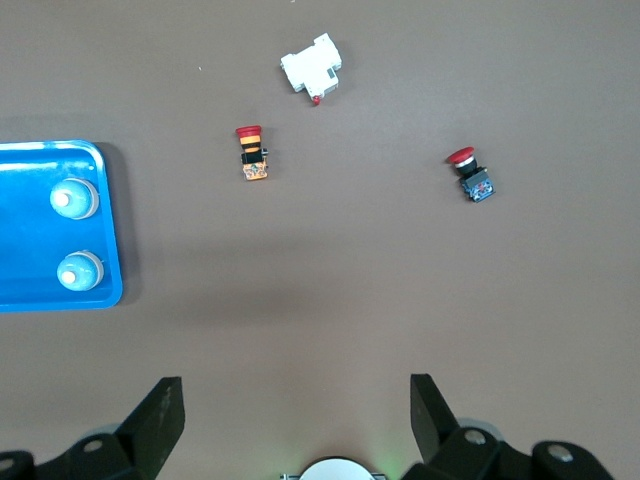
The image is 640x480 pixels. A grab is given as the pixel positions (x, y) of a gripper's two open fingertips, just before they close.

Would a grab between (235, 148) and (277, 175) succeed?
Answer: Yes

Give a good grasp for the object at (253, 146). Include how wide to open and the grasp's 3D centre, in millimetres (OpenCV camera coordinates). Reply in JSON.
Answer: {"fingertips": [[237, 156], [274, 149]], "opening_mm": 57, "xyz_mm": [-101, -134, 587]}

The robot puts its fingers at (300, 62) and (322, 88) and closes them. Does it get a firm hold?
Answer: No

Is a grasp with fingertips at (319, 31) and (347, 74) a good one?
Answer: Yes

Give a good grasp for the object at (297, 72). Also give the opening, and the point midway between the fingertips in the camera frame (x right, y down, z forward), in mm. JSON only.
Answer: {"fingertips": [[284, 81], [345, 68]], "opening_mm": 90, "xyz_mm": [-11, -242, 562]}

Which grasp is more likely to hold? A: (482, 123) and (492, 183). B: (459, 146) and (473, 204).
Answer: B

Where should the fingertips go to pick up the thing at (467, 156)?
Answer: [[451, 183], [486, 165]]

